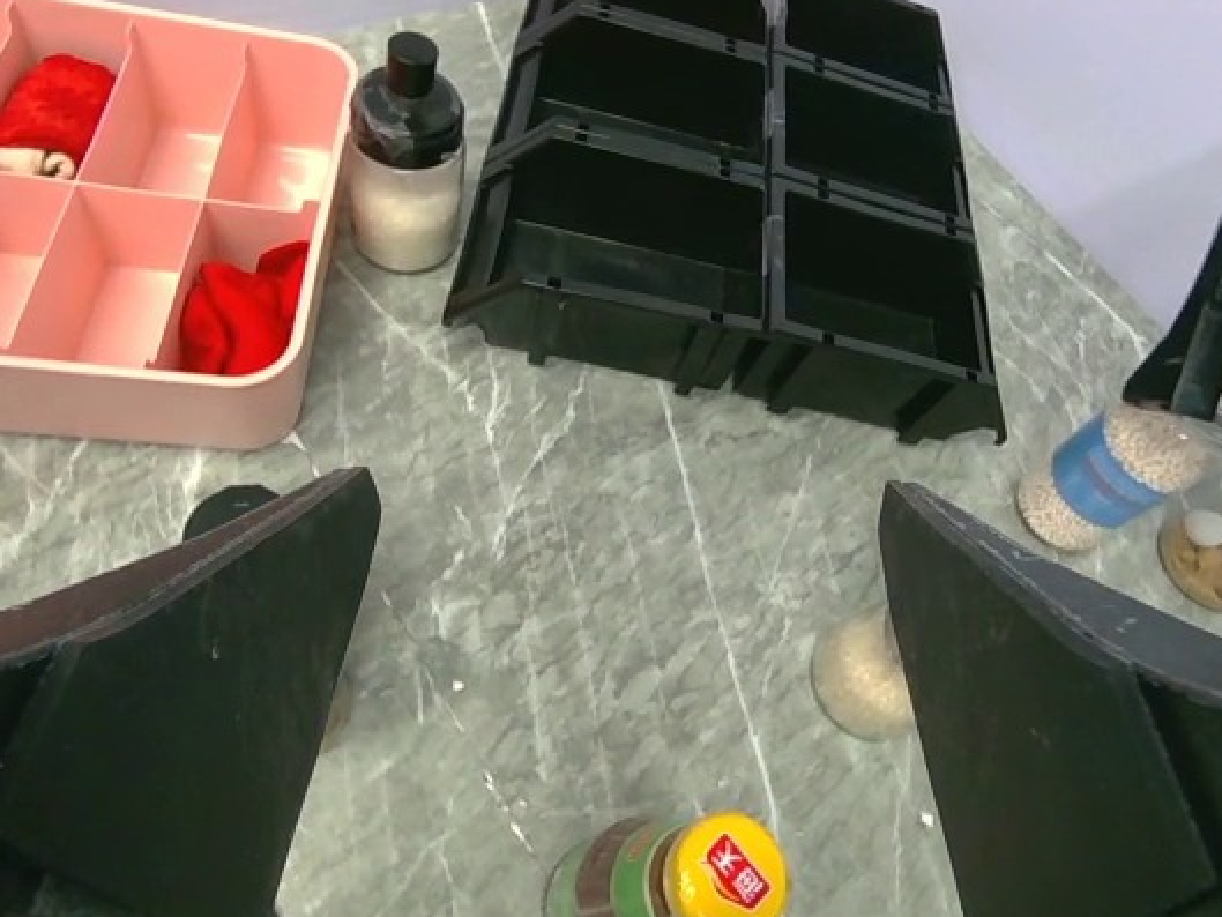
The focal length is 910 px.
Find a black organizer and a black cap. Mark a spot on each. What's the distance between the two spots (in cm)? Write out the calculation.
Black organizer: pixel (724, 192), depth ≈ 55.7 cm
Black cap: pixel (412, 49), depth ≈ 44.7 cm
Gap in the image plane ≈ 16.9 cm
Depth gap = 55.7 − 44.7 = 11.0 cm
Straight-line distance = √(gap in the image plane² + depth gap²) = √(16.9² + 11.0²) = 20.2 cm
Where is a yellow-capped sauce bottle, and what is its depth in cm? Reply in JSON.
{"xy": [708, 878], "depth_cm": 24.2}
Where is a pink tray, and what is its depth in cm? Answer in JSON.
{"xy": [56, 278], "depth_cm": 43.3}
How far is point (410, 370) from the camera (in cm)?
51.4
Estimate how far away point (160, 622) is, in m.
0.086
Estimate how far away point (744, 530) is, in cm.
51.5
